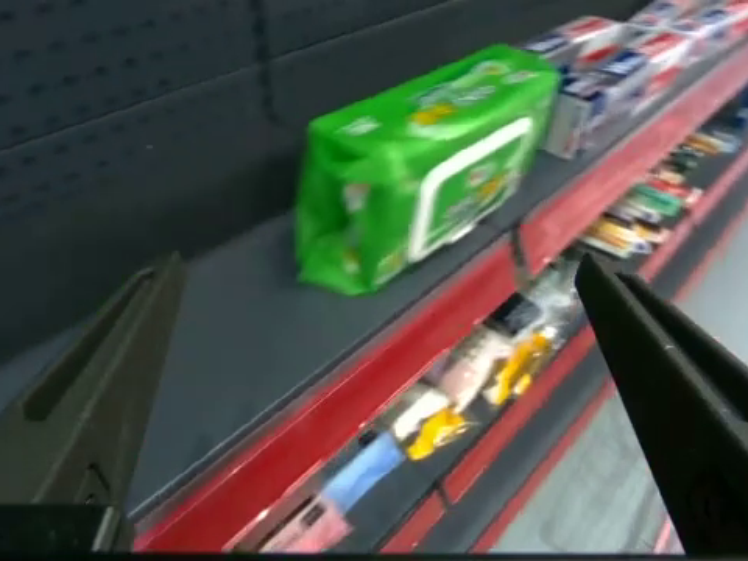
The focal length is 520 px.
Input: I'm curious how wide the green wipes pack is.
1: 1.1 in
2: 4.2 in
3: 2.2 in
Output: 2
Input: depth of the green wipes pack
1: 5.9 in
2: 11.2 in
3: 21.2 in
4: 40.1 in
Output: 2
